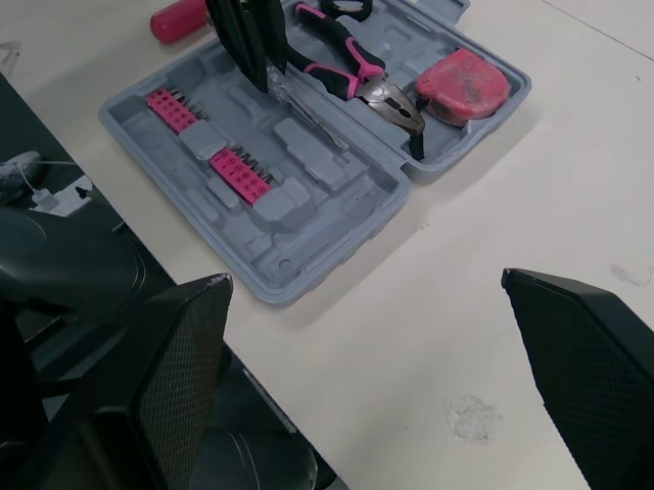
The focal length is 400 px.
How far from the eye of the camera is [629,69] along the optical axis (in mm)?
336

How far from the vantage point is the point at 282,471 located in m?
0.392

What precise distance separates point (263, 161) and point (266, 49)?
0.254 feet

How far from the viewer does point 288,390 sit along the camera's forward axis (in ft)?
0.741

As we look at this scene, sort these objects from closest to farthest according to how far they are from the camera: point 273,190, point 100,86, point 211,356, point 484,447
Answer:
point 211,356, point 484,447, point 273,190, point 100,86

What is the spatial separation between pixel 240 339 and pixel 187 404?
0.170 m

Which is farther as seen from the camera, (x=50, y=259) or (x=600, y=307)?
(x=50, y=259)

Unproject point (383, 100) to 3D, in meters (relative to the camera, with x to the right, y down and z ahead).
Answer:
(0.039, -0.110, 0.297)

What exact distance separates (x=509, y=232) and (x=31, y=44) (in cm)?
43.6

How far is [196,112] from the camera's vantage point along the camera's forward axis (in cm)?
29.8

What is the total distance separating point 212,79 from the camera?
1.041 feet

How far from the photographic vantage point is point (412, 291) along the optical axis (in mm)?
251

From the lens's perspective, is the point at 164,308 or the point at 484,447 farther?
the point at 484,447

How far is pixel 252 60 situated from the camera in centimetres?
27.5

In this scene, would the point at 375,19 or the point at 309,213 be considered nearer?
the point at 309,213

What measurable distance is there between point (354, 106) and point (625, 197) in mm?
201

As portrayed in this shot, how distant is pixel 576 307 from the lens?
0.073 meters

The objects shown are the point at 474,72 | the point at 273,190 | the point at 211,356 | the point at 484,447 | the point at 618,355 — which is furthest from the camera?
the point at 474,72

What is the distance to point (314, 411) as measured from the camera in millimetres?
221

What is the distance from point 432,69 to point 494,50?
0.089m

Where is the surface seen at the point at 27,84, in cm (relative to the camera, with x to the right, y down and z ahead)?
(-25.7, -14.0, 33.6)

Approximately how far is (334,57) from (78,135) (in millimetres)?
210

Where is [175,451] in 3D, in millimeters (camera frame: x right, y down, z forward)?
(-26, 34, 67)
